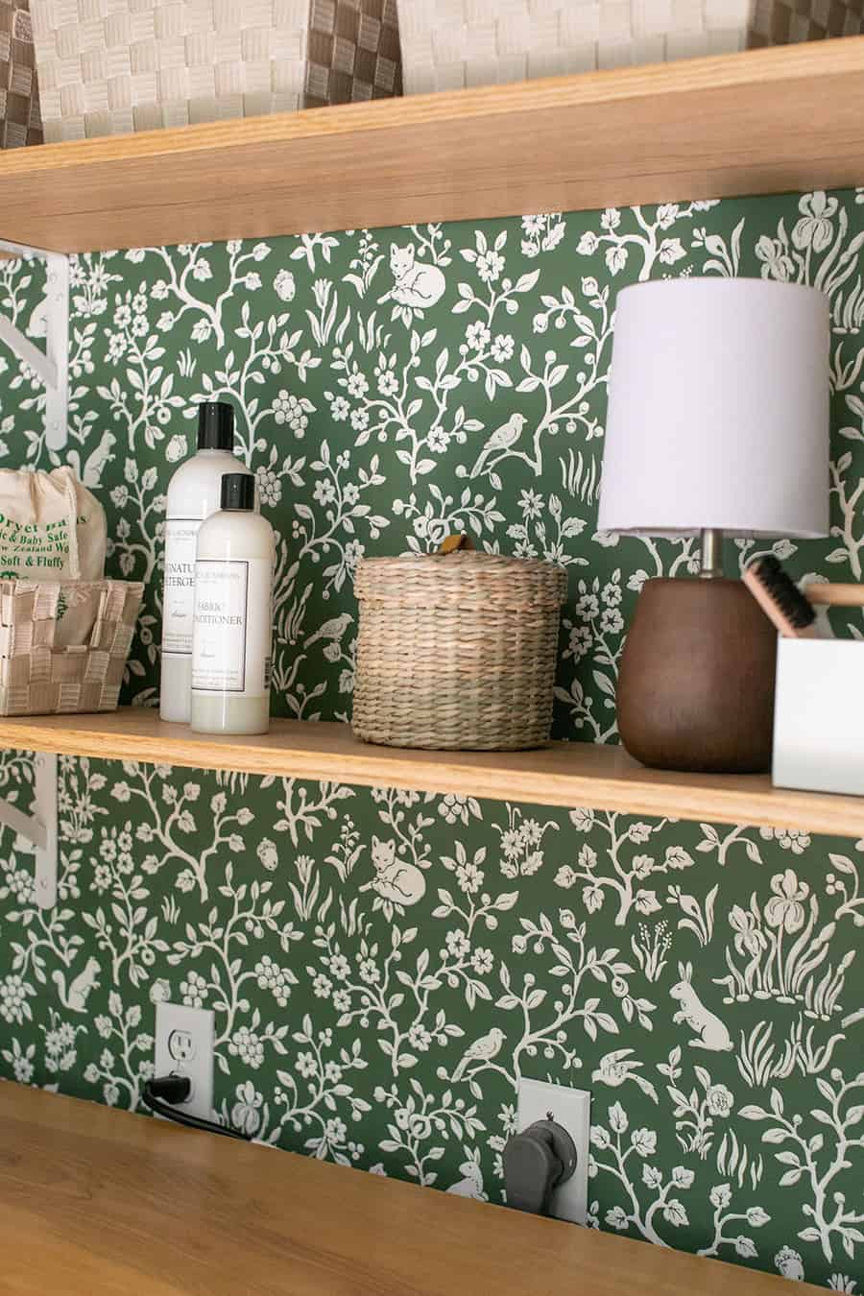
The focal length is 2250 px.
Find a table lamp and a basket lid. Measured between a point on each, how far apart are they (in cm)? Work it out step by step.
Table lamp: pixel (711, 481), depth ≈ 163.4 cm
Basket lid: pixel (463, 581), depth ≈ 173.5 cm
Difference across the image ≈ 19.2 cm
Depth difference = 173.5 - 163.4 = 10.1 cm
Straight-line distance = √(difference across the image² + depth difference²) = √(19.2² + 10.1²) = 21.7 cm
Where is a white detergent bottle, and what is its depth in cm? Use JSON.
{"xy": [182, 548], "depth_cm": 190.7}
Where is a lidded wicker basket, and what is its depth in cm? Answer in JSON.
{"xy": [456, 651], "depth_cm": 174.2}
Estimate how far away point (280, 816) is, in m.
2.06
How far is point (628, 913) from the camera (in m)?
1.89
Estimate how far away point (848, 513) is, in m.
1.81
